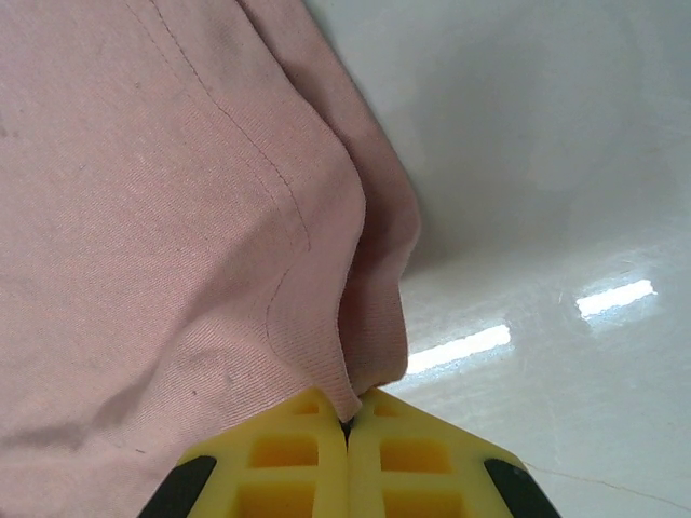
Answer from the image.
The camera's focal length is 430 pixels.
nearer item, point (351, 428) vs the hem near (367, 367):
point (351, 428)
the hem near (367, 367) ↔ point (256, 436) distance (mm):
33
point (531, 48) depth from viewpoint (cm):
9.3
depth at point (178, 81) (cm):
11.9
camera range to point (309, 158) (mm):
114
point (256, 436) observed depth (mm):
70
